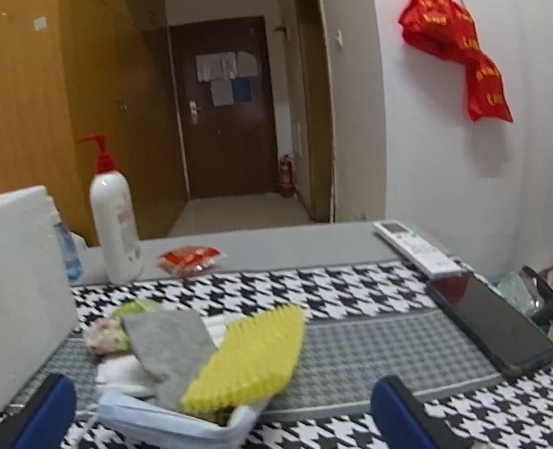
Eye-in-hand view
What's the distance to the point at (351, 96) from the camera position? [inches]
roughly 65 in
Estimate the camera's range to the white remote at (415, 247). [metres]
roughly 0.45 m
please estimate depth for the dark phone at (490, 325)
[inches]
roughly 11 in
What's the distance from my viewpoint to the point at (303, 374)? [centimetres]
roughly 27 cm
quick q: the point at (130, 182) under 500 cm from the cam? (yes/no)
yes
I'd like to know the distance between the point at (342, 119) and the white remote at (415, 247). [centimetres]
roughly 157 cm
